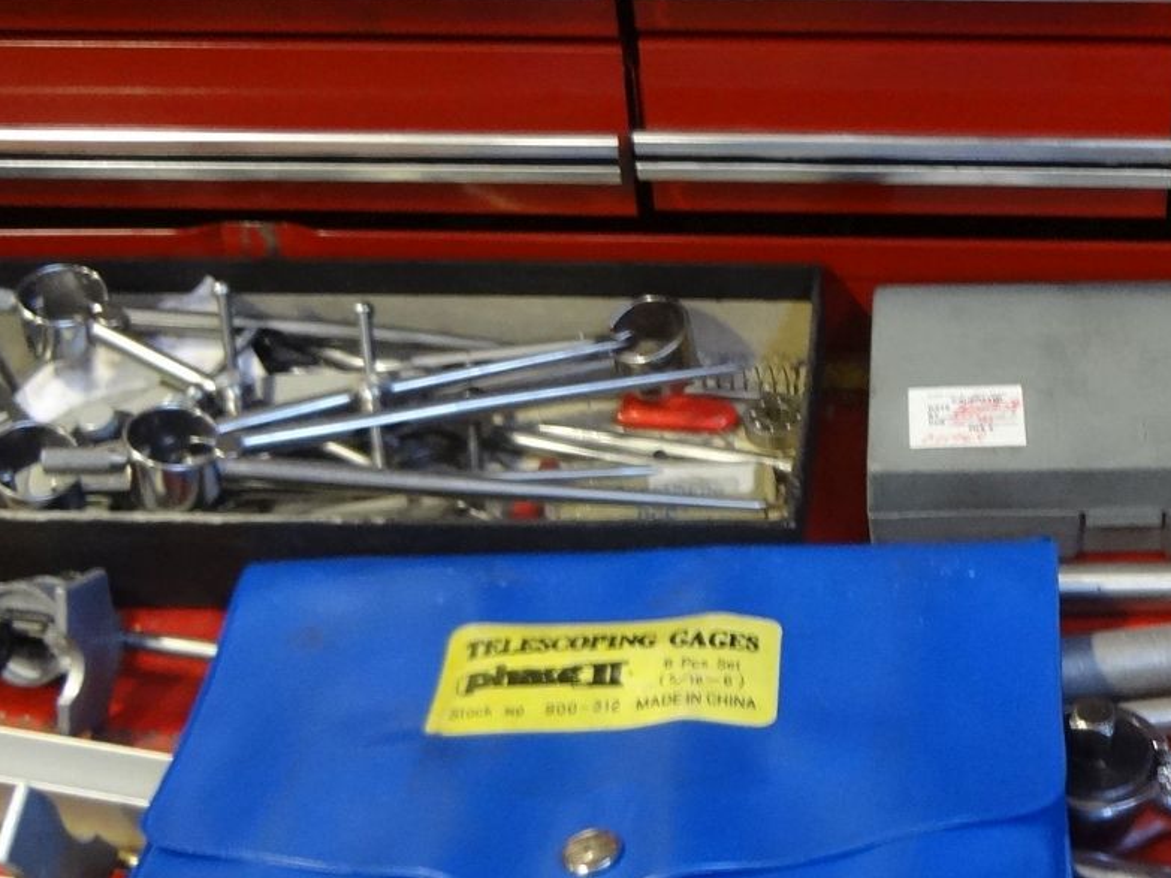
How far back from the lens is the blue vinyl pouch, in millimeters? Format: JSON

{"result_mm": 608}

What's the depth to the gray plastic case, in millimeters? Format: JSON

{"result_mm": 689}

